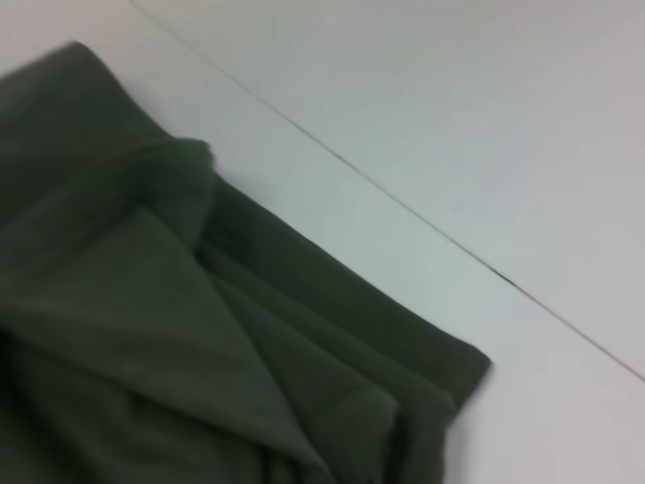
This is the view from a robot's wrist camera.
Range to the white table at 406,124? That's 37.3 centimeters.
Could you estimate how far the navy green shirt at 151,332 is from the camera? 20.9 centimeters from the camera.
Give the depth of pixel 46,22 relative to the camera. It's roughly 33.7 centimeters from the lens.
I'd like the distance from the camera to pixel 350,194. Estimated at 32.9 centimeters.
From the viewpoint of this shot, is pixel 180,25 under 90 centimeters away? yes
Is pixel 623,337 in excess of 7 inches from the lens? yes
